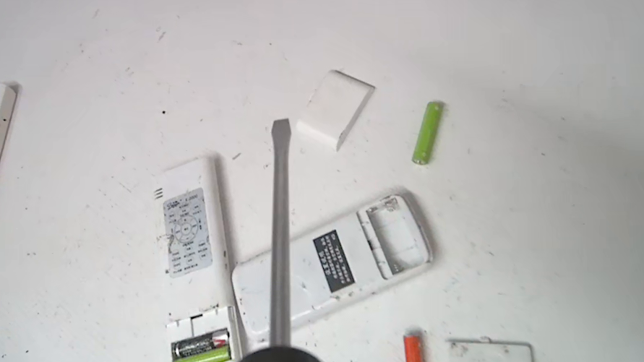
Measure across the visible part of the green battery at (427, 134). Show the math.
Real size ~ 4.6 cm
Endpoints: (419, 164), (436, 101)
Size in pixels = sqrt((436 - 419)**2 + (164 - 101)**2) = 65 px
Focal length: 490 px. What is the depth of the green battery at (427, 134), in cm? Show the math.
Distance = focal length * real size / size in pixels = 490 * 4.6 / 65 = 34.7 cm
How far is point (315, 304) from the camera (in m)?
0.319
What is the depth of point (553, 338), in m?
0.284
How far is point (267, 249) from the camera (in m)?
0.362
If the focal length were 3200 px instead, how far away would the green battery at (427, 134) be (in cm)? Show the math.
Distance = focal length * real size / size in pixels = 3200 * 4.6 / 65 = 226.5 cm
